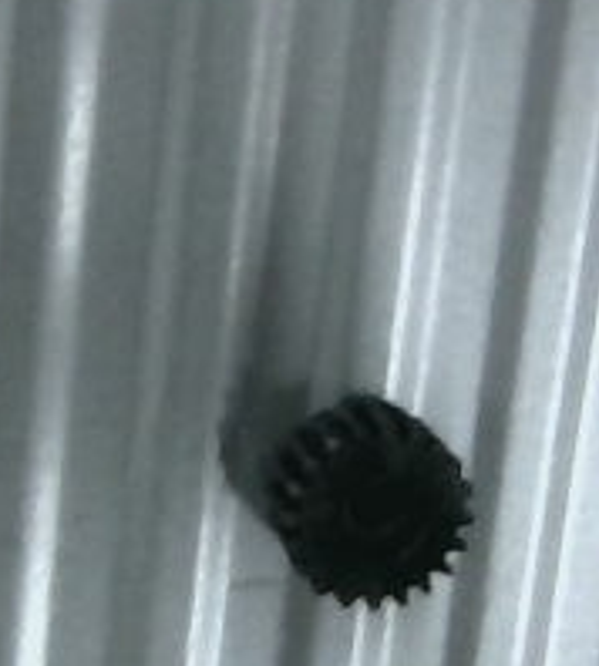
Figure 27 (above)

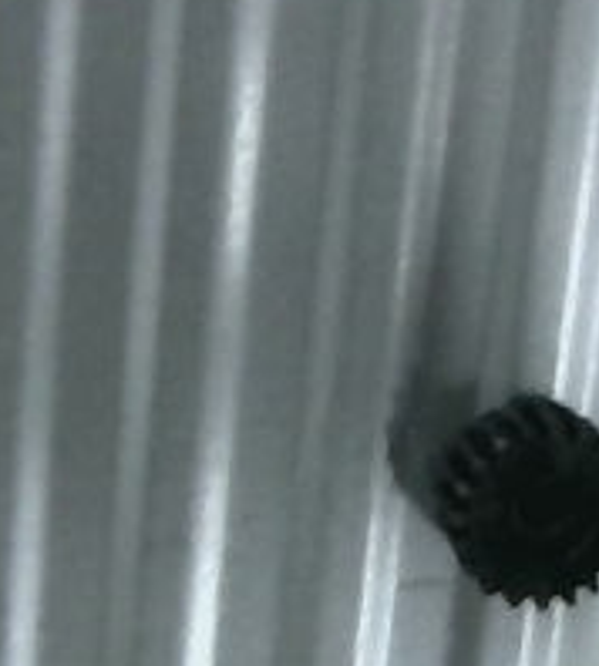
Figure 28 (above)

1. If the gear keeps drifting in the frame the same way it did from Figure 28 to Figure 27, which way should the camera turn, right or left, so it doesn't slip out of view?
left
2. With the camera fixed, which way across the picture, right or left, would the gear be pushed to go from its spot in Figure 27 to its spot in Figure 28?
right
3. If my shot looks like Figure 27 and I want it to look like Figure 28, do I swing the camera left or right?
left
